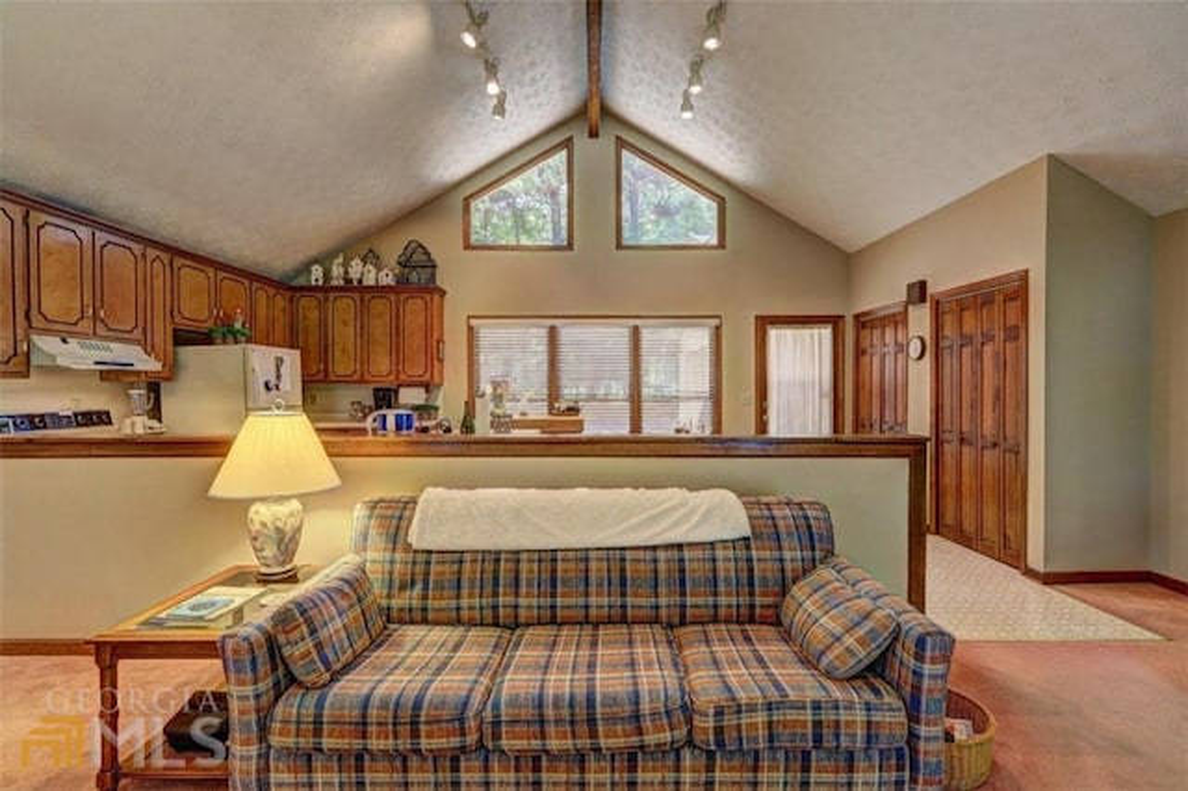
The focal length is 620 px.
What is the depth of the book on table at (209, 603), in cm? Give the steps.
Endpoints: (150, 622), (267, 588)
Actual span ≈ 42.5 cm
Apparent span = √((267 − 150)² + (622 − 588)²) = 122 px
Distance from the camera = focal length × actual span / apparent span = 620 × 42.5 / 122 = 216.0 cm
